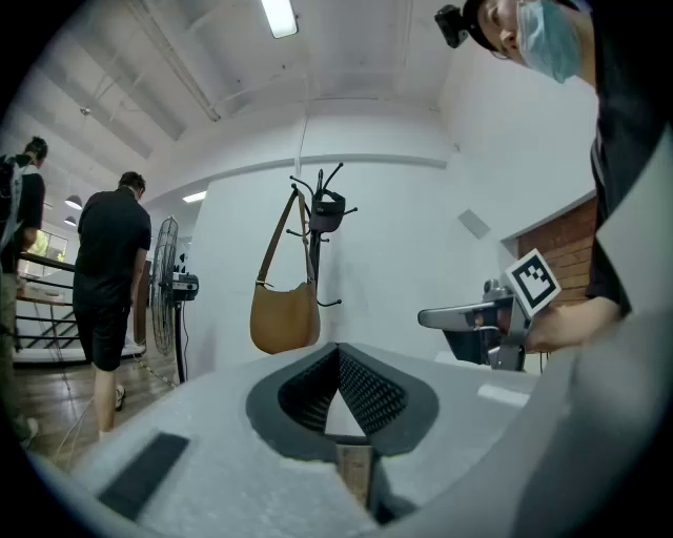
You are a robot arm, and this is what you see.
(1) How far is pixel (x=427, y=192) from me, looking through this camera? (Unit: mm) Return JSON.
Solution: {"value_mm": 1062}
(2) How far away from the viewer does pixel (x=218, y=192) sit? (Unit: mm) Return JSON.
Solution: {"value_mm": 1275}
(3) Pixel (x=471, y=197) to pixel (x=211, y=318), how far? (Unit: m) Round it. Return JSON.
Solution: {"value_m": 2.32}
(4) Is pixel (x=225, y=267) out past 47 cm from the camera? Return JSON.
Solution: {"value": true}
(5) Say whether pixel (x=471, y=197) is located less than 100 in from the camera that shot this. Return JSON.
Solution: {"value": true}
